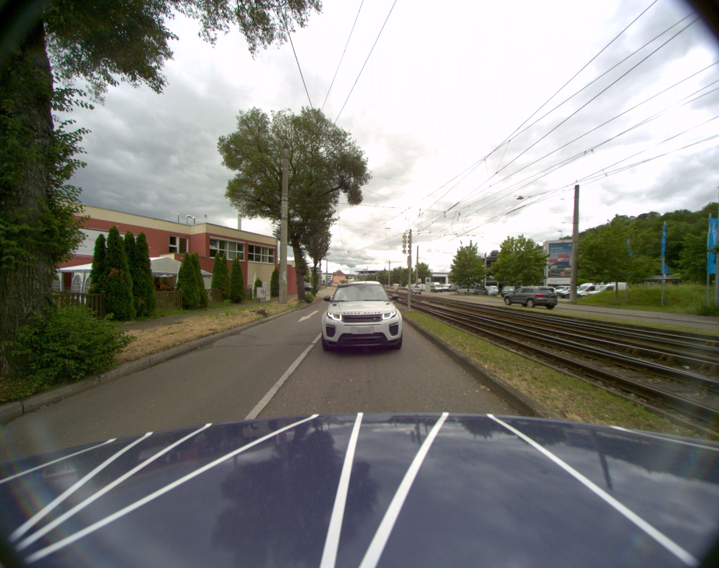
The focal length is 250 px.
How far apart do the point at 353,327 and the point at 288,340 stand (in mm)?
3448

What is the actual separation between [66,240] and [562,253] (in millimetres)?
66357

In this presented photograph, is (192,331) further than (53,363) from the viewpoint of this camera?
Yes

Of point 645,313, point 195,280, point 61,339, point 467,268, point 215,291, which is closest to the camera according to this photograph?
point 61,339

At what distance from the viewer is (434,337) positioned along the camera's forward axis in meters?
7.28

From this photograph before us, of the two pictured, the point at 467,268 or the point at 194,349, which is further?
the point at 467,268

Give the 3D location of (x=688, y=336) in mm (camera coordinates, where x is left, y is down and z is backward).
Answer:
(-10612, 1617, -8179)

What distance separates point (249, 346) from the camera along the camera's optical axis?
23.8 feet

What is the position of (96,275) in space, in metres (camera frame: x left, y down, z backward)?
(9.60, -0.40, -9.18)

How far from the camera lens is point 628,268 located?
69.9 ft

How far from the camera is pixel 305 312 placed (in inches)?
645

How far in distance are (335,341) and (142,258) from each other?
10.0 m

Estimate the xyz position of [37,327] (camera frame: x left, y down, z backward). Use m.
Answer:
(4.77, 0.59, -3.72)

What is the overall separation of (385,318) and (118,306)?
10075 mm

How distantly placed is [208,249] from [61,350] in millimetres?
22094

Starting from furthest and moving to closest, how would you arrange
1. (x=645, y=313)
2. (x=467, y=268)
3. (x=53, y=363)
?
(x=467, y=268)
(x=645, y=313)
(x=53, y=363)

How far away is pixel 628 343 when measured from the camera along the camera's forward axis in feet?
25.6

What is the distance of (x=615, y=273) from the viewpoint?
21414mm

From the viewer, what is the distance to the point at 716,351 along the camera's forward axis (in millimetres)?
6922

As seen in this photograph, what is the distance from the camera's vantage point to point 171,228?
22.8 meters

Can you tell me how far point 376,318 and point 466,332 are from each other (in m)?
5.33

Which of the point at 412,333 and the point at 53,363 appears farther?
the point at 412,333

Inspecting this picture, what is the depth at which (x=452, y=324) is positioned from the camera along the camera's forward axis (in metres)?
10.8
